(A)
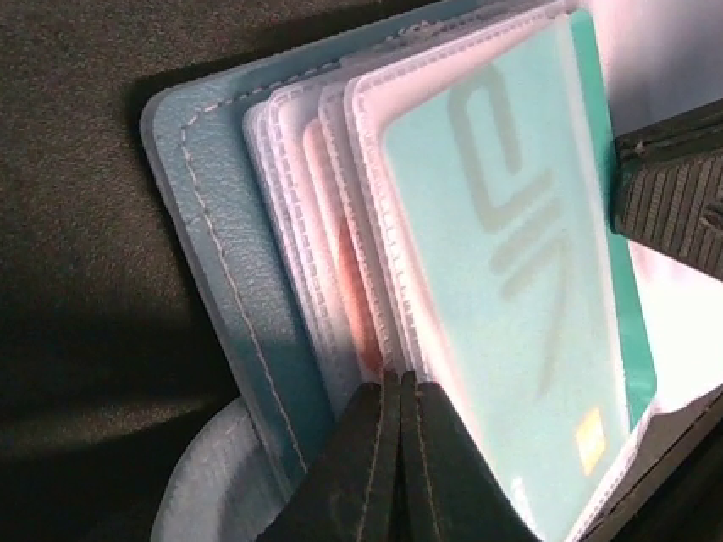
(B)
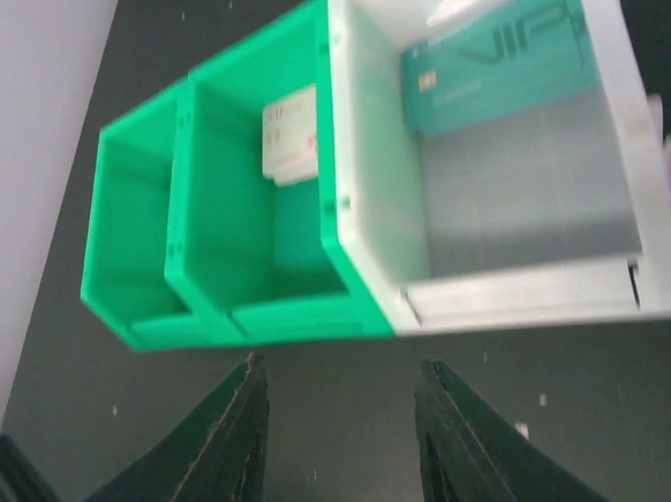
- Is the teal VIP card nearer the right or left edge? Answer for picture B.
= right
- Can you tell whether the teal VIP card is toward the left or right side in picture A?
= right
